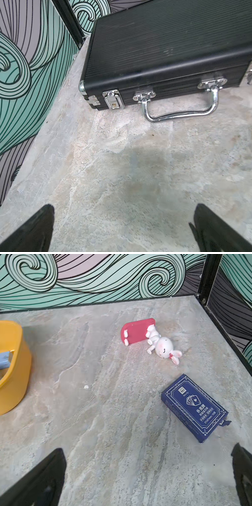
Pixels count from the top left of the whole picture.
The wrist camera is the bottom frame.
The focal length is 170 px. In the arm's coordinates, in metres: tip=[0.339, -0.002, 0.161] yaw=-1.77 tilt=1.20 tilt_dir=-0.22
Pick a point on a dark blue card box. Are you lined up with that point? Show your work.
Dark blue card box: at (195, 406)
Spot straight below the gripper: (139, 494)
Gap right in the picture ≈ 0.088 m
Gap up in the picture ≈ 0.106 m
Picture right, in the arm's axes = (cos(yaw), sin(yaw)) = (cos(-1.77), sin(-1.77)) = (-0.198, -0.980)
Picture up, in the arm's axes = (-sin(yaw), cos(yaw)) = (0.980, -0.198)
Move = gap right × picture right + gap up × picture up = 0.088 × (-0.198, -0.980) + 0.106 × (0.980, -0.198) = (0.086, -0.107) m
Target = tip + move = (0.339, -0.002) + (0.086, -0.107) = (0.425, -0.109) m
Length of the move = √(0.086² + (-0.107)²) = 0.137 m
Lined up (within 0.02 m)? 0.137 ≥ 0.02, so no
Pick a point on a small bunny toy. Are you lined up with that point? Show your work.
Small bunny toy: at (163, 347)
Spot straight below the gripper: (139, 494)
Gap right in the picture ≈ 0.042 m
Gap up in the picture ≈ 0.222 m
Picture right, in the arm's axes = (cos(yaw), sin(yaw)) = (cos(-1.77), sin(-1.77)) = (-0.198, -0.980)
Picture up, in the arm's axes = (-sin(yaw), cos(yaw)) = (0.980, -0.198)
Move = gap right × picture right + gap up × picture up = 0.042 × (-0.198, -0.980) + 0.222 × (0.980, -0.198) = (0.209, -0.085) m
Target = tip + move = (0.339, -0.002) + (0.209, -0.085) = (0.548, -0.087) m
Length of the move = √(0.209² + (-0.085)²) = 0.226 m
Lined up (within 0.02 m)? 0.226 ≥ 0.02, so no
